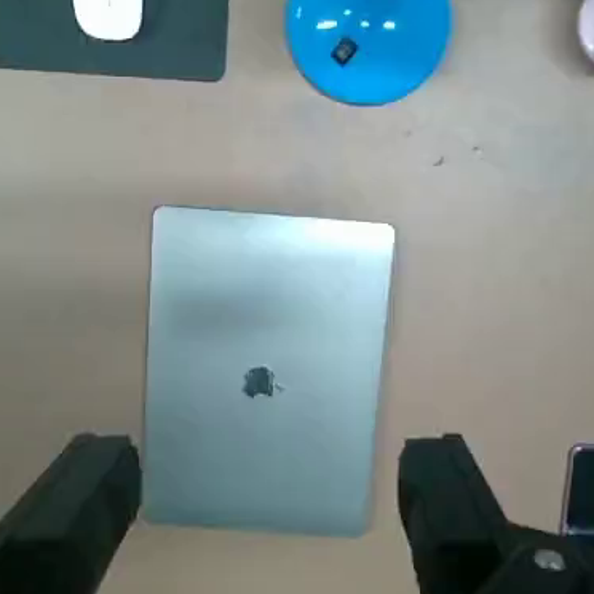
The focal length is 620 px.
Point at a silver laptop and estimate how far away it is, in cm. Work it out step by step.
Position in the image: (267, 304)
Endpoints: (251, 528), (275, 216)
Apparent span = √((275 - 251)² + (528 - 216)²) = 313 px
Actual span ≈ 29.9 cm
Depth = focal length × actual span / apparent span = 620 × 29.9 / 313 = 59.2 cm
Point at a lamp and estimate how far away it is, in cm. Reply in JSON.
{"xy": [366, 18], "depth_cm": 50.9}
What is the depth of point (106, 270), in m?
0.55
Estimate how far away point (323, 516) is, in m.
0.59
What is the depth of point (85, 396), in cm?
56.9
